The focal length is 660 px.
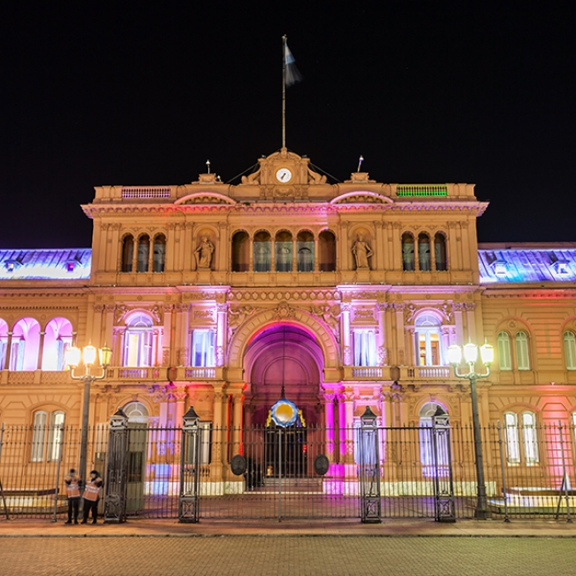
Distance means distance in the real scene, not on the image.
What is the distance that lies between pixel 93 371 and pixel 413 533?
973 inches

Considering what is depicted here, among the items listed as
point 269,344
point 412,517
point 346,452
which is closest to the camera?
point 412,517

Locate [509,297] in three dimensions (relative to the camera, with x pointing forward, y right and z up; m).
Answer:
(41.53, 13.97, -0.59)

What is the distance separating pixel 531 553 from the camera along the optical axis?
17719 mm

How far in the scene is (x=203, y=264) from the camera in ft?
132

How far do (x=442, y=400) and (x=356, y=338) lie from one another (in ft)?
20.2

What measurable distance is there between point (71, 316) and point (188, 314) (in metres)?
8.11

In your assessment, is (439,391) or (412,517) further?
(439,391)

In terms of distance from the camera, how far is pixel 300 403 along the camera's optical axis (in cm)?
4609

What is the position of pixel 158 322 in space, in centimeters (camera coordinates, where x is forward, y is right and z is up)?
(3994, -789, -207)

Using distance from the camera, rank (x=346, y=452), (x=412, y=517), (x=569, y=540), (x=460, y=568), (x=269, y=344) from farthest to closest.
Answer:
(x=269, y=344), (x=346, y=452), (x=412, y=517), (x=569, y=540), (x=460, y=568)

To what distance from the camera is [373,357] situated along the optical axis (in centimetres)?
3894

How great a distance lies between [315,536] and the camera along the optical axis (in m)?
20.5

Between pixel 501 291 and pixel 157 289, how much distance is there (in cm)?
2142

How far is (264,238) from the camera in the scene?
137 ft

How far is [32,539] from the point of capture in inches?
803

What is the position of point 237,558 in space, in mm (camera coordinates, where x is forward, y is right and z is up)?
(16906, -1288, -6965)

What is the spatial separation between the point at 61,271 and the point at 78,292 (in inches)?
147

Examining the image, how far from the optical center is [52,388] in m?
40.5

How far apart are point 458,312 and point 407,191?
836 centimetres

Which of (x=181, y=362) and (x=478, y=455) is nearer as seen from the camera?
(x=478, y=455)

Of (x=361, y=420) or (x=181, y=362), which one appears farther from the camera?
(x=181, y=362)

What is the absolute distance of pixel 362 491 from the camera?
23.3m
